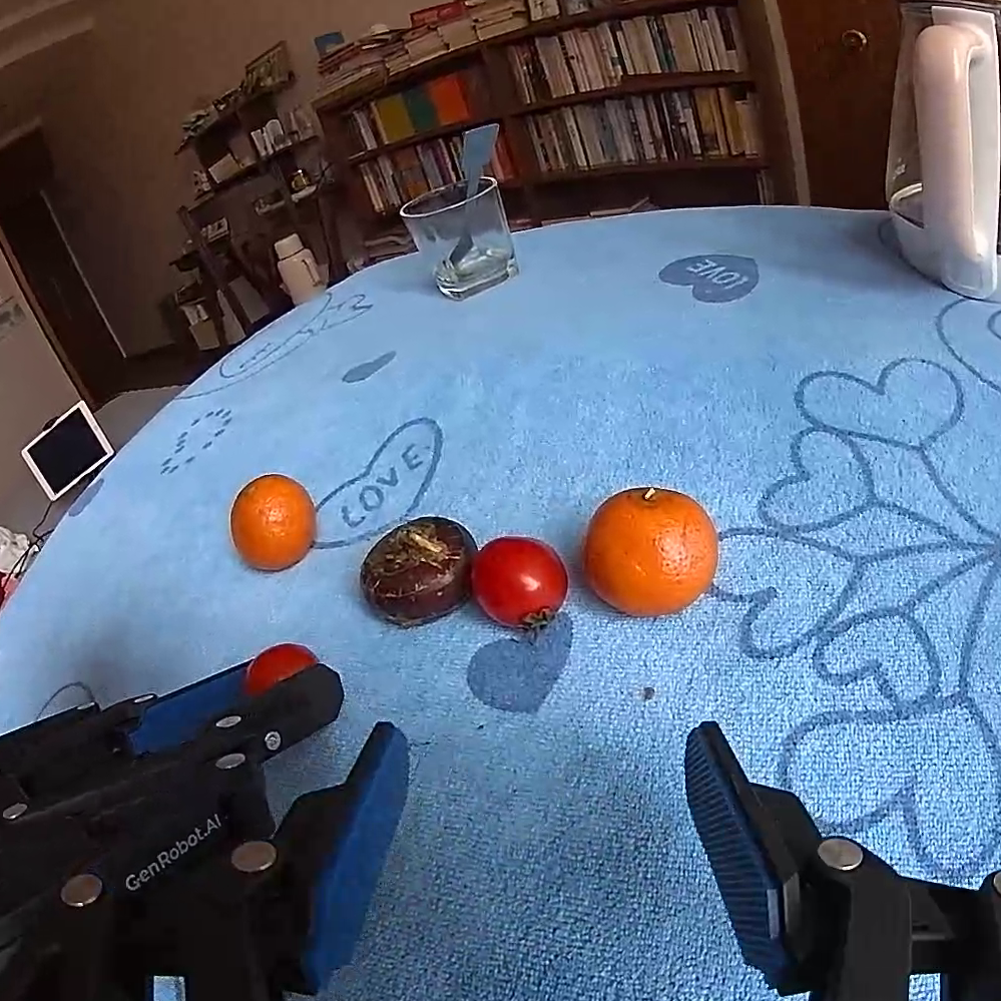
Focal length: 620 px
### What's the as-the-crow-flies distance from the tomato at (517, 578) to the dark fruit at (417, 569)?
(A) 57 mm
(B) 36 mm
(B)

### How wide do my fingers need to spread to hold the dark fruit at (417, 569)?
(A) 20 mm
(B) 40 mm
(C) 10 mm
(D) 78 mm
(B)

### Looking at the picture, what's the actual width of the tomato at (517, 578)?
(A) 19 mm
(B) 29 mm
(B)

